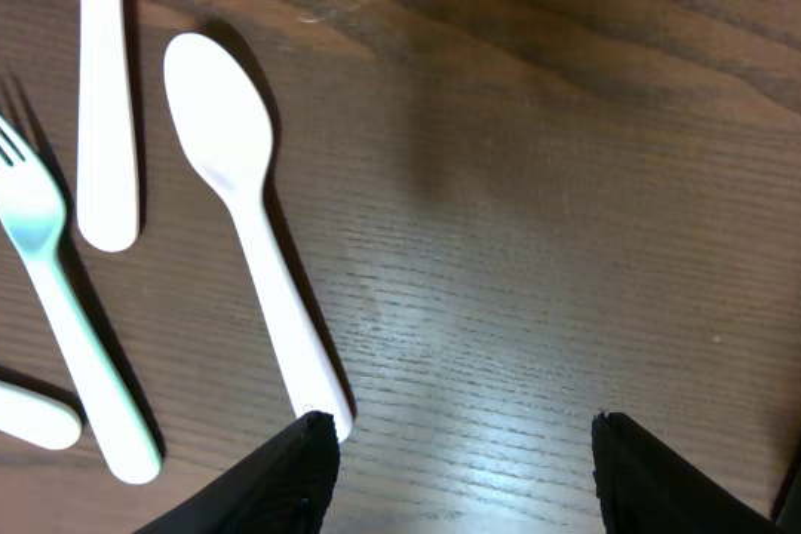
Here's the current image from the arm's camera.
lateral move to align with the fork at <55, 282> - left 6 inches
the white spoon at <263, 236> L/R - left
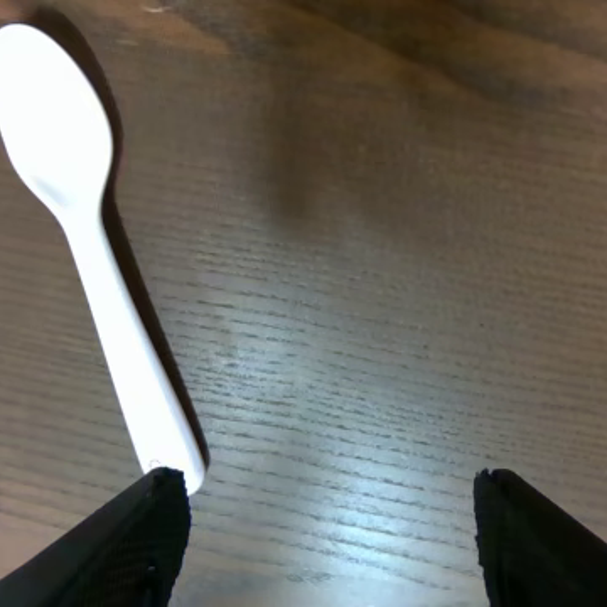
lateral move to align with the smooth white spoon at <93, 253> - left 3 inches
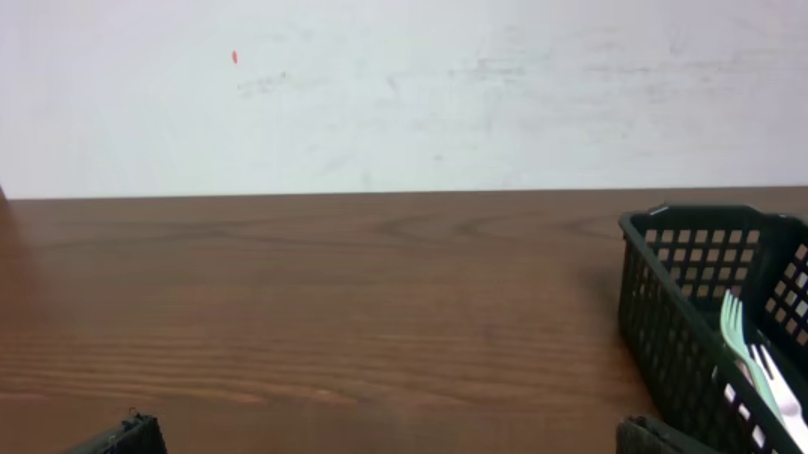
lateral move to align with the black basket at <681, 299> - right 6 inches
